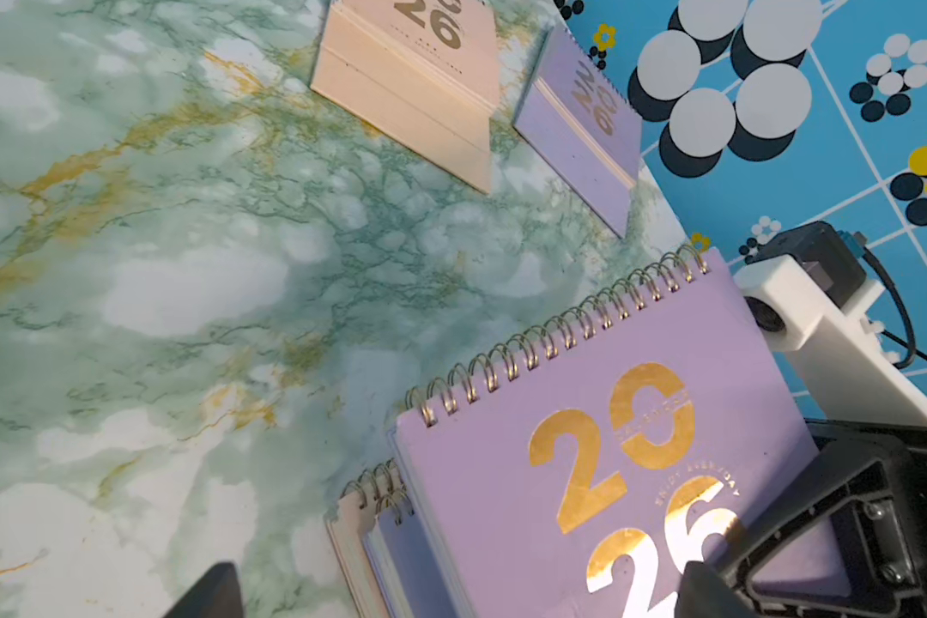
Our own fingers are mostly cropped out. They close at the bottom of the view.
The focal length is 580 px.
Input: Which way is the lilac calendar at (589, 477) from the gripper, left or right?
Output: Right
Input: What's the depth to the lilac calendar at (589, 477)?
Output: 20.6 cm
